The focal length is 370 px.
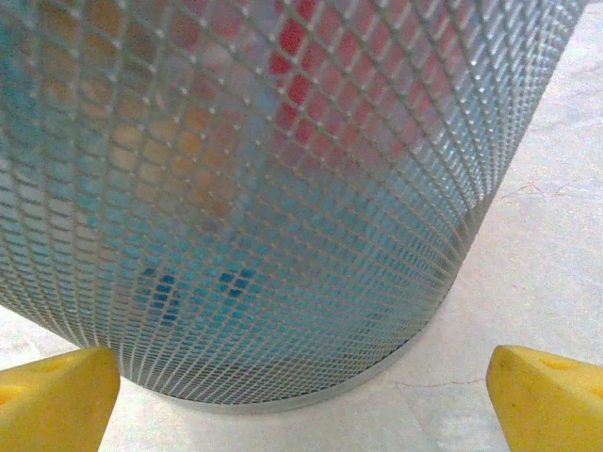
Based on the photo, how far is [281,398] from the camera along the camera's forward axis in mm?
136

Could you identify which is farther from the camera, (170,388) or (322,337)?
(170,388)

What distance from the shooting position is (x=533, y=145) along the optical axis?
0.233 meters

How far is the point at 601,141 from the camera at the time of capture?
0.226m

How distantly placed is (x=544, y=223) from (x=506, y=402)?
0.141 meters

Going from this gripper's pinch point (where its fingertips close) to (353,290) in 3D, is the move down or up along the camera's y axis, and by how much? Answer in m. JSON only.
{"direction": "up", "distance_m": 0.019}

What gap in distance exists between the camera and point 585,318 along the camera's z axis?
0.158m

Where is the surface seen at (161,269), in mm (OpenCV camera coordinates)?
(-26, 8, 71)

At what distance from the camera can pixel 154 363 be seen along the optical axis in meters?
0.105

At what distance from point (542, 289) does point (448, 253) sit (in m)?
0.094

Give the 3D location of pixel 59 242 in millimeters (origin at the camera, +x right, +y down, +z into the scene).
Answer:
(-42, 3, 64)

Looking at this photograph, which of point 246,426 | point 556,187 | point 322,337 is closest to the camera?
point 322,337

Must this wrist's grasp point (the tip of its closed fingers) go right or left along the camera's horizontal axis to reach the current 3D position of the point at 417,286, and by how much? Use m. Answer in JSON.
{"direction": "right", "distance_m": 0.035}

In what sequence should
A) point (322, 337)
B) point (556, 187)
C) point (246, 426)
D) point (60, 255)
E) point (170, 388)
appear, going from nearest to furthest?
point (60, 255) < point (322, 337) < point (170, 388) < point (246, 426) < point (556, 187)

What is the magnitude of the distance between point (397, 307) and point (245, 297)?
52 mm

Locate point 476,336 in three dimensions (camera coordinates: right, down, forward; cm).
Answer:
(7.8, 4.8, 16.0)

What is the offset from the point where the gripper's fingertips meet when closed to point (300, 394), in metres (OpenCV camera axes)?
(0.000, 0.026, 0.043)

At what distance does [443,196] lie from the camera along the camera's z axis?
3.30 inches

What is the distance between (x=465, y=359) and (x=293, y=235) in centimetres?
12.2

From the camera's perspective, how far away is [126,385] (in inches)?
6.60

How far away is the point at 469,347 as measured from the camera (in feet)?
0.515

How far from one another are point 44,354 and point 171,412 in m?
0.080

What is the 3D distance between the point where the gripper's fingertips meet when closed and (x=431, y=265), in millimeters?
46

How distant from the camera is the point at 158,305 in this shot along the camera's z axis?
0.080 m

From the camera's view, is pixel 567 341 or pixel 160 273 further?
pixel 567 341

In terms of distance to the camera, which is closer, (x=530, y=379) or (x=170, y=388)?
(x=530, y=379)
